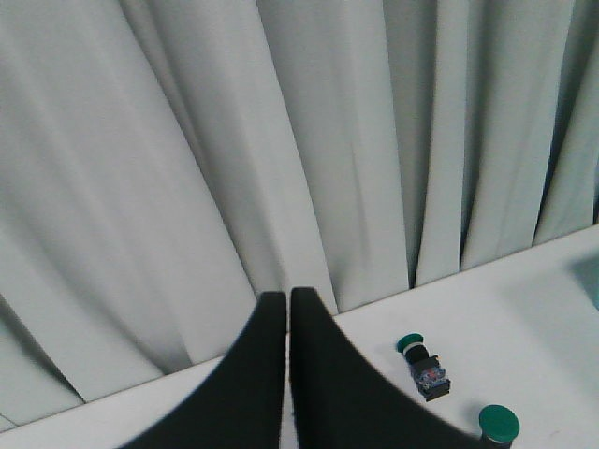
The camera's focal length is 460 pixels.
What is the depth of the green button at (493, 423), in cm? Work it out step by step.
Actual size ≈ 3.8 cm
Endpoints: (479, 423), (518, 423)
Apparent size = 518 − 479 = 39 px
Depth = focal length × actual size ÷ apparent size = 460 × 3.8 ÷ 39 = 44.8 cm
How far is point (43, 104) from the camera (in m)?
0.41
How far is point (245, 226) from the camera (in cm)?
57.2
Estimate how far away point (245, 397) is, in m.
0.07
